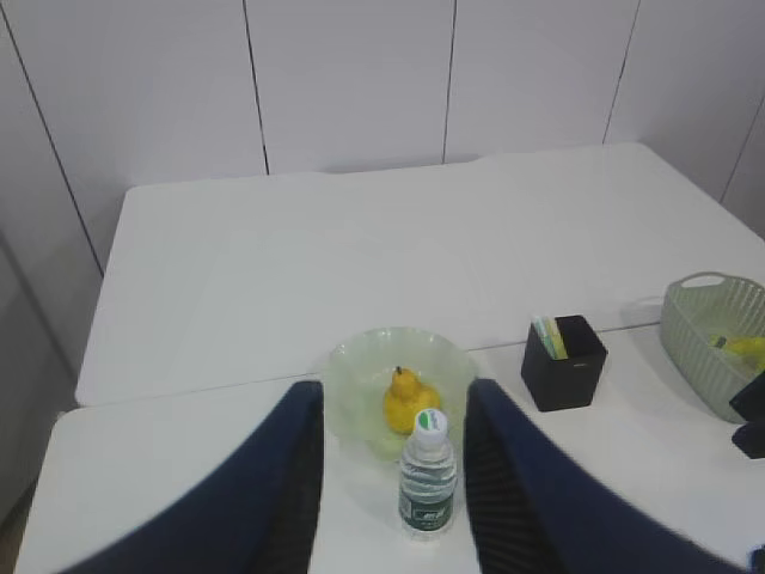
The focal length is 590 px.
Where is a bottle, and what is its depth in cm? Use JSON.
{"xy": [428, 465], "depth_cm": 57.3}
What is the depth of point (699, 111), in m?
1.414
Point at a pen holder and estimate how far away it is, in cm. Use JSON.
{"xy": [562, 383], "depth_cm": 75.4}
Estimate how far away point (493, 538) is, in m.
0.099
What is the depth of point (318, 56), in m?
1.162
